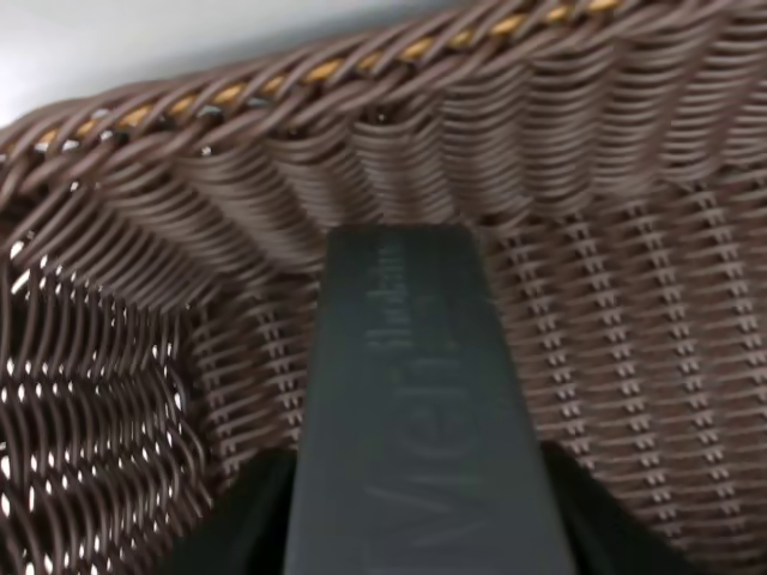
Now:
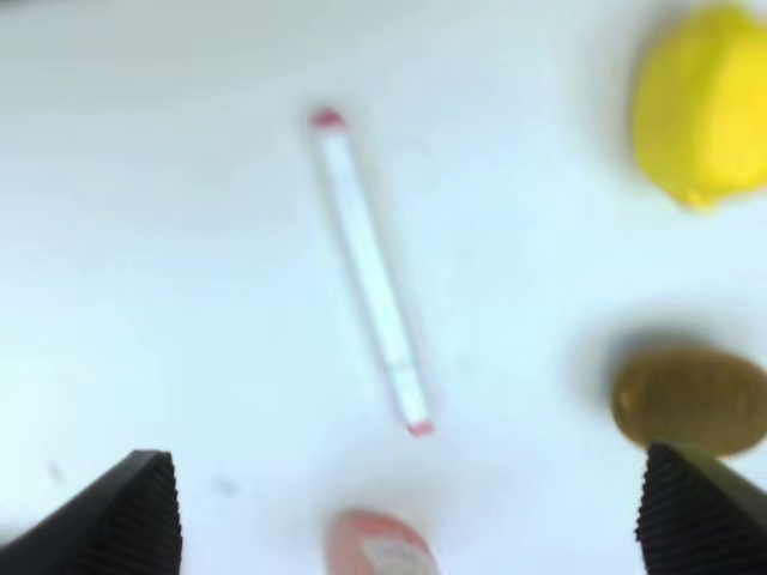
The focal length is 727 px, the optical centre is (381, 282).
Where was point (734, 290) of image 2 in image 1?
out of view
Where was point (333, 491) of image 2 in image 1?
out of view
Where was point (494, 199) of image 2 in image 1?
out of view
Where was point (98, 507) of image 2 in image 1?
on the gripper
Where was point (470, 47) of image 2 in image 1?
out of view
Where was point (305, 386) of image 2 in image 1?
out of view
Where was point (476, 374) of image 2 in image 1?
out of view
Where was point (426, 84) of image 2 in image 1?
out of view
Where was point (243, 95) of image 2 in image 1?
out of view
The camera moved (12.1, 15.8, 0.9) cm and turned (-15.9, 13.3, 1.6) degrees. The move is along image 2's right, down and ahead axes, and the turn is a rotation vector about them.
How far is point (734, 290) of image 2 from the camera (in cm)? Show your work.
Match in image 1: out of view, so can't triangulate
Estimated depth ≈ 35.0 cm
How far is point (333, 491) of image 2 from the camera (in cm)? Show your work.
Match in image 1: out of view, so can't triangulate
Estimated depth ≈ 33.3 cm
